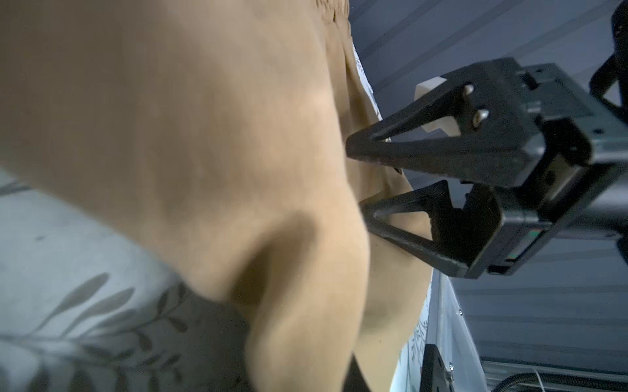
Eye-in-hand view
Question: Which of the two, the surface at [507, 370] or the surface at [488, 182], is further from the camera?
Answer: The surface at [507, 370].

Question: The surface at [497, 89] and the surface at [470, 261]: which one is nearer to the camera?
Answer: The surface at [497, 89].

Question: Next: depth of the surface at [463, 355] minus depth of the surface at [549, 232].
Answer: Approx. 23.8 cm.

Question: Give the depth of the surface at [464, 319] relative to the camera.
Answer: Approx. 43.9 cm.

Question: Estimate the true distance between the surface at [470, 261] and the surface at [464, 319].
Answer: Approx. 40.8 cm.

